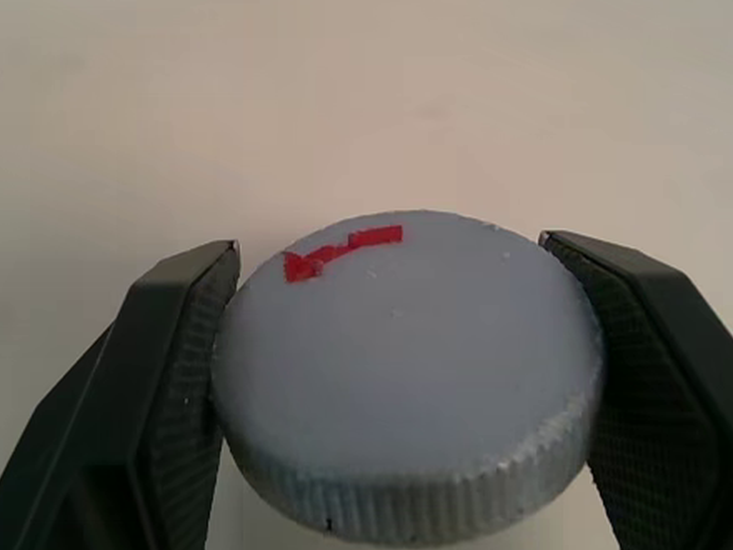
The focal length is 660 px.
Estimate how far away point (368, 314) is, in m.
0.076
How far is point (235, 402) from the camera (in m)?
0.072
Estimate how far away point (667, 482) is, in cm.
6.4
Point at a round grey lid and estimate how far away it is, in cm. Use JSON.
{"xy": [407, 362], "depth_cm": 7.1}
